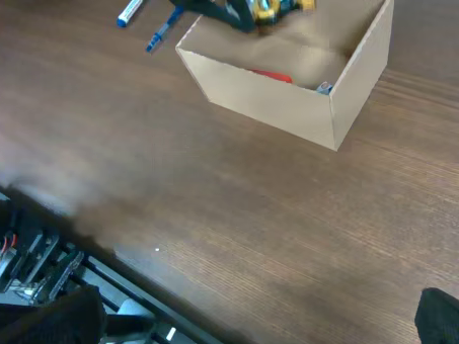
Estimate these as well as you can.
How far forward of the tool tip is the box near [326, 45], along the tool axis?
39.3 cm.
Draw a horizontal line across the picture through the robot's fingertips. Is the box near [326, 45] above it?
Yes.
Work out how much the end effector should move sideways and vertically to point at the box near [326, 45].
Right: 8.2 cm / up: 5.5 cm.
